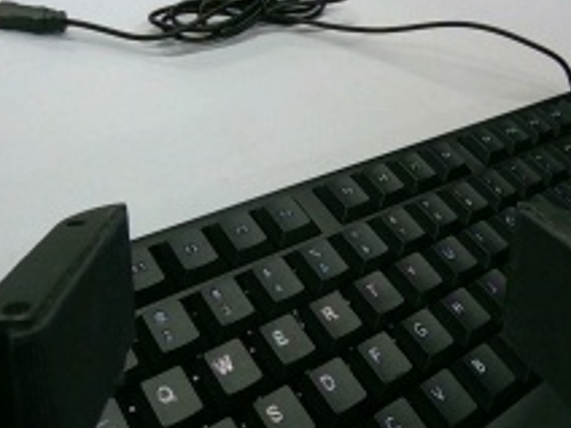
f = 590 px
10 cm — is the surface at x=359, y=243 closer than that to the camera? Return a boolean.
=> False
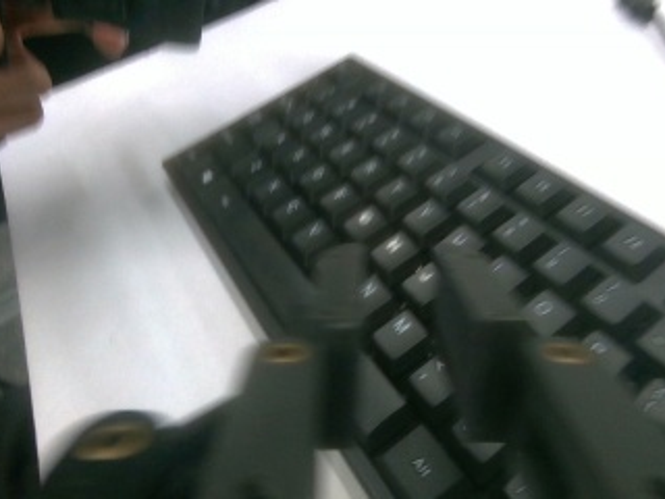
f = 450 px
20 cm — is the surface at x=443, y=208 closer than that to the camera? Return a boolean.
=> True
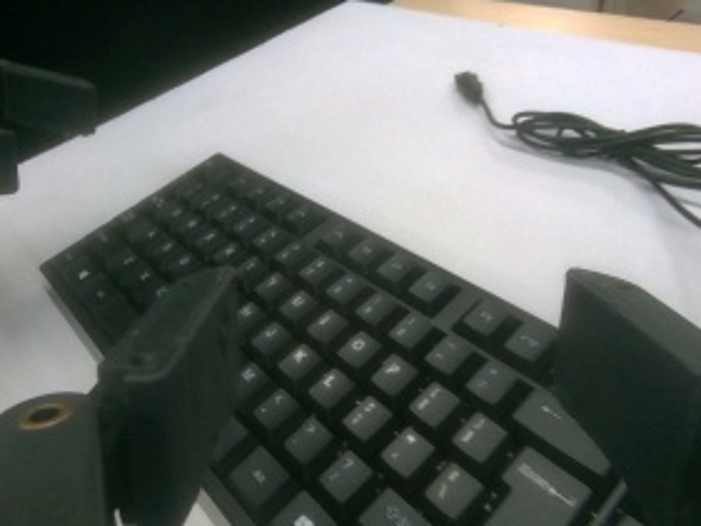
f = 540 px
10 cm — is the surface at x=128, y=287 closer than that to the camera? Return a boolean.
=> False
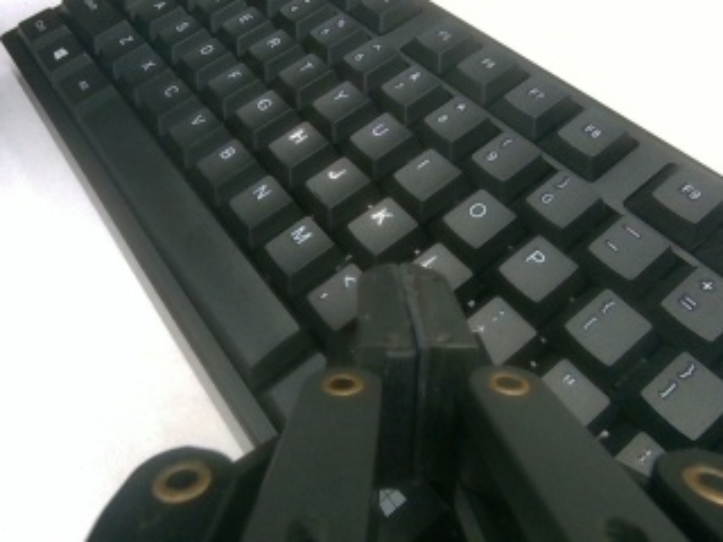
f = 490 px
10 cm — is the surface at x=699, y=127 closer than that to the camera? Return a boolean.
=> False
